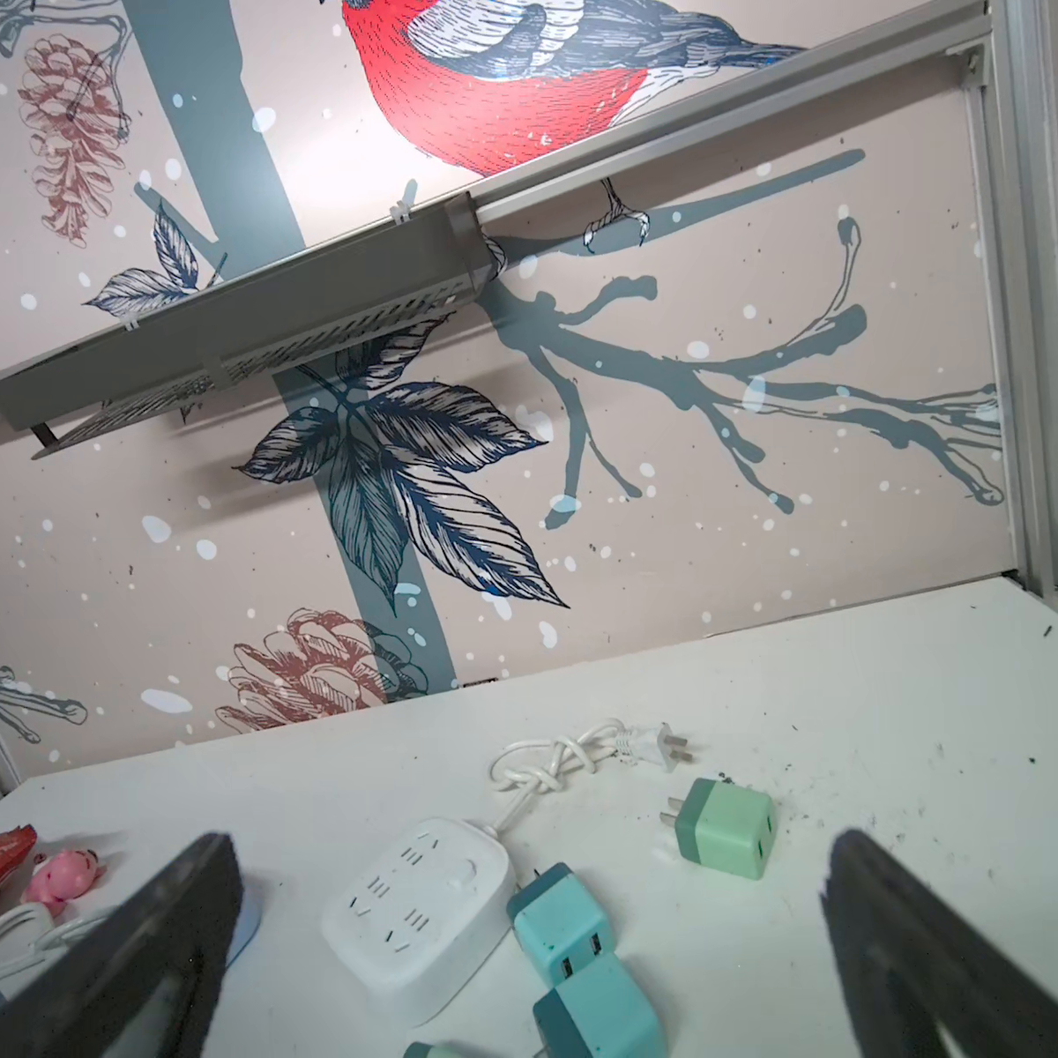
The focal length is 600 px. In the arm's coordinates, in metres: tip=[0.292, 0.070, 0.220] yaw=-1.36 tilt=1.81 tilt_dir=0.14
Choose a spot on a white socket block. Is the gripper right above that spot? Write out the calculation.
White socket block: at (414, 923)
Where the gripper would land: below the image
Error right in the image ≈ -0.113 m
Error up in the image ≈ 0.194 m
Image right, in the arm's axes = (cos(yaw), sin(yaw)) = (cos(-1.36), sin(-1.36)) = (0.209, -0.978)
Image up, in the arm's axes = (-sin(yaw), cos(yaw)) = (0.978, 0.209)
Move = error right × image right + error up × image up = -0.113 × (0.209, -0.978) + 0.194 × (0.978, 0.209) = (0.166, 0.151) m
Goal = tip + move = (0.292, 0.070) + (0.166, 0.151) = (0.458, 0.221) m
Length of the move = √(0.166² + 0.151²) = 0.224 m
Lined up (within 0.02 m)? 0.224 ≥ 0.02, so no
